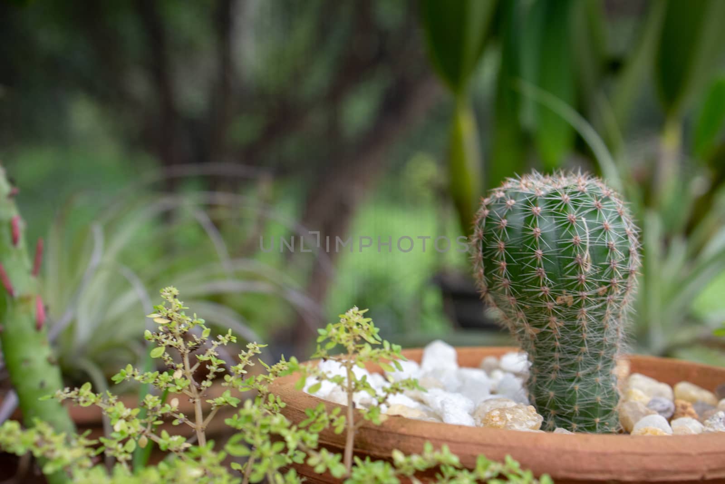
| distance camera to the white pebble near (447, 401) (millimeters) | 365 |
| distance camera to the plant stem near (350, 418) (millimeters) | 306 |
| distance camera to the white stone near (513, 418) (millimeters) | 347 |
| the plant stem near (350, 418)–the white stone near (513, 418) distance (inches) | 3 |
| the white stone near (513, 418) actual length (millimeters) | 24 |
